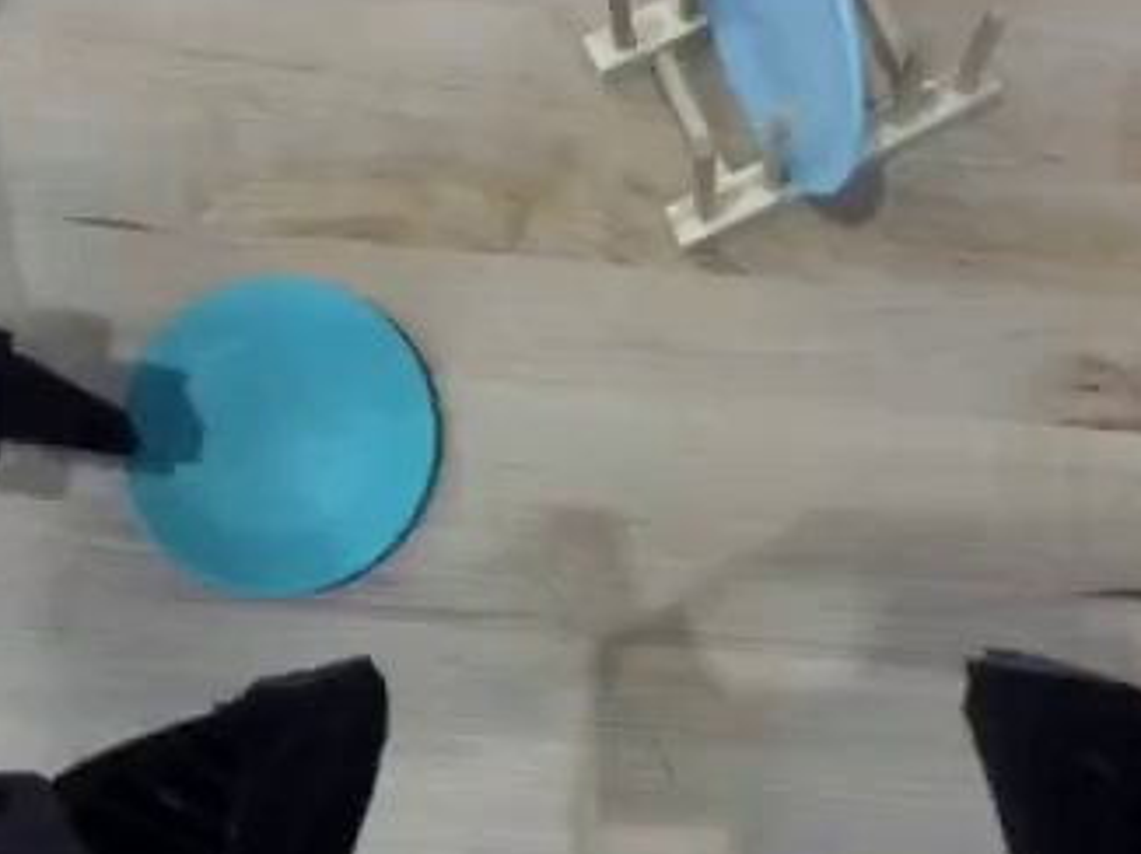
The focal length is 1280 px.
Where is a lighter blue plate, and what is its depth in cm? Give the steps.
Location: (281, 390)
Edges: (283, 278), (283, 593)
Size in pixels = 593 - 278 = 315 px
Real size ≈ 11.4 cm
Distance = focal length * real size / size in pixels = 1280 * 11.4 / 315 = 46.3 cm
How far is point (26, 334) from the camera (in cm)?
46.9
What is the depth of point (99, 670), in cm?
46.7
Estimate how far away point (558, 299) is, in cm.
46.6
